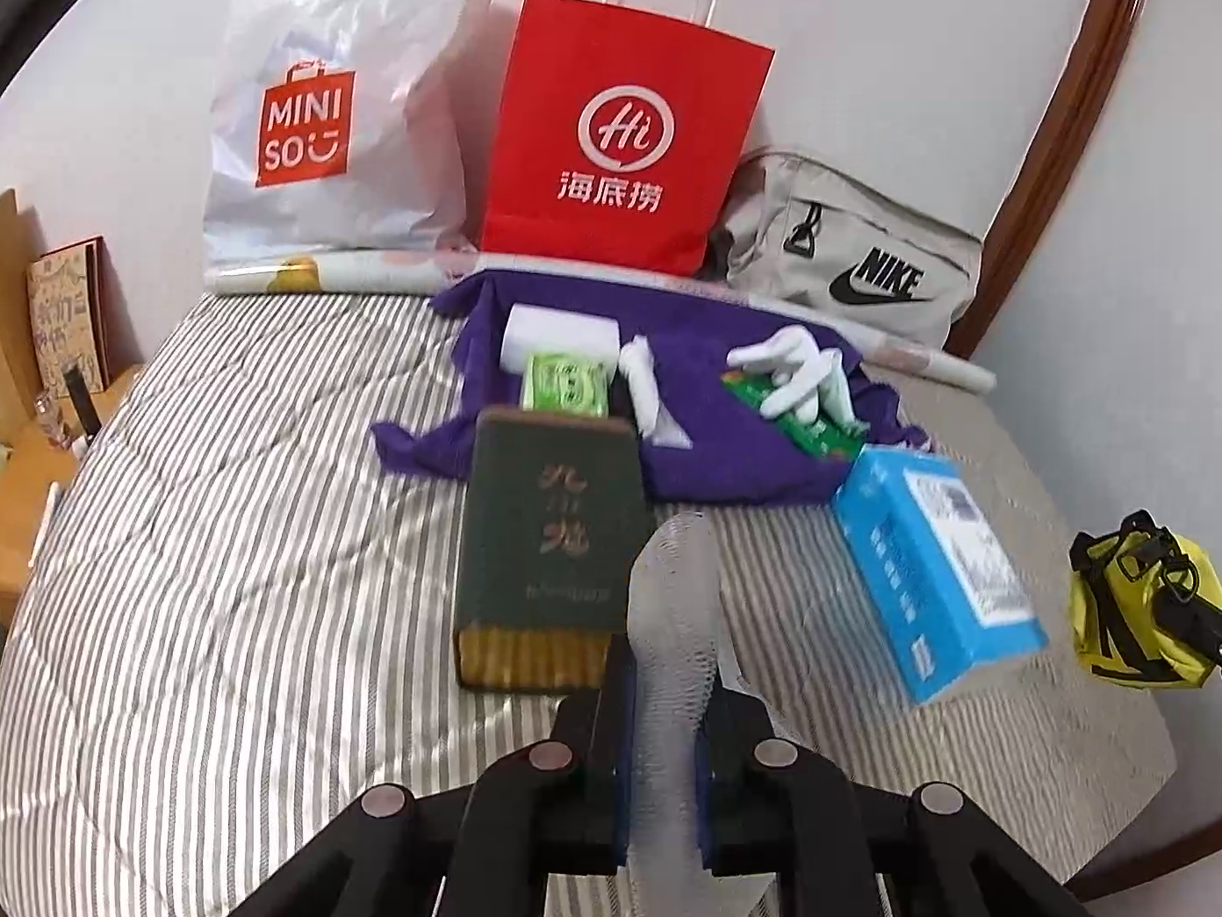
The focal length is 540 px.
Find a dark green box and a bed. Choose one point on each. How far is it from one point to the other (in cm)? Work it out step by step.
Dark green box: at (544, 536), depth ≈ 20.4 cm
Bed: at (228, 571), depth ≈ 20.9 cm
Gap in the image plane ≈ 17.6 cm
Depth gap = 20.9 - 20.4 = 0.5 cm
Straight-line distance = sqrt(gap in the image plane^2 + depth gap^2) = sqrt(17.6^2 + 0.5^2) = 17.6 cm
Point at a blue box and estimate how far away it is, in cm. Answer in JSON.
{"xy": [939, 562], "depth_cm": 27.3}
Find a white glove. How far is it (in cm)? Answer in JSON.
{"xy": [799, 382], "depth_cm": 38.2}
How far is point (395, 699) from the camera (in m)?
0.20
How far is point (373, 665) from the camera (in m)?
0.21
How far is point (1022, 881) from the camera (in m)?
0.04
